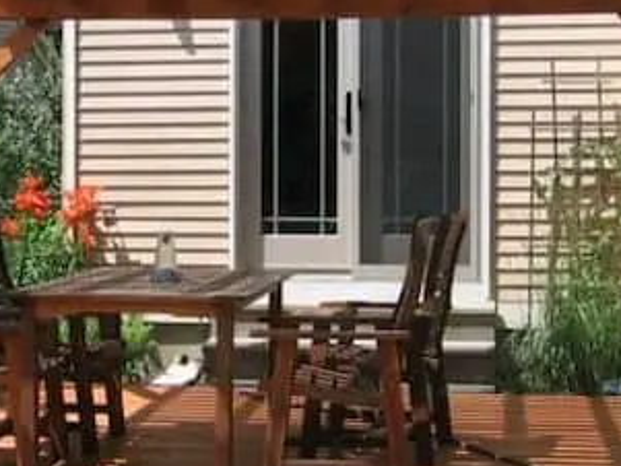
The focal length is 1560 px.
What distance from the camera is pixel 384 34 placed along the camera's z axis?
974cm

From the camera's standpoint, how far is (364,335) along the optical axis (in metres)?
5.92

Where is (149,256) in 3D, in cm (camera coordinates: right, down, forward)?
(-103, 15, 995)

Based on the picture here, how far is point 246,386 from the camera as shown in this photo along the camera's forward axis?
28.8 ft

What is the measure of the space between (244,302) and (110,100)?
14.0 ft

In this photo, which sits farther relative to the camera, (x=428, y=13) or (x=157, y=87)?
(x=157, y=87)

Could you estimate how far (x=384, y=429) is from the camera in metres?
6.41

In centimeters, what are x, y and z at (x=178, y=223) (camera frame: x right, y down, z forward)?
(-84, -6, 985)

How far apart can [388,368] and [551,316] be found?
11.5 feet

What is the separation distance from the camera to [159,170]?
32.3ft

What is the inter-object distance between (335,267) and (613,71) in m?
2.07

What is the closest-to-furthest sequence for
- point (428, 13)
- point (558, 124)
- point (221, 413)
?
point (221, 413)
point (428, 13)
point (558, 124)

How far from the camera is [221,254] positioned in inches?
385

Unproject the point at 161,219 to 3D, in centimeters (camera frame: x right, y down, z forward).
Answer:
(-94, -8, 987)

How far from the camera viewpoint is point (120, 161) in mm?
9893

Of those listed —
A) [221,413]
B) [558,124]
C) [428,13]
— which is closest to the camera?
[221,413]

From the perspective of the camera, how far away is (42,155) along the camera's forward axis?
13113mm

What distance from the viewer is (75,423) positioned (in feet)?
21.5

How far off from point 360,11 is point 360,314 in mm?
2081

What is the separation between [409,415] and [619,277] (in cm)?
321

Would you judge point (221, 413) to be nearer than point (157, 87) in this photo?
Yes

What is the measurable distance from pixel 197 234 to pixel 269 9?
6.75 feet

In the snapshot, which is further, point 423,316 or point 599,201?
point 599,201
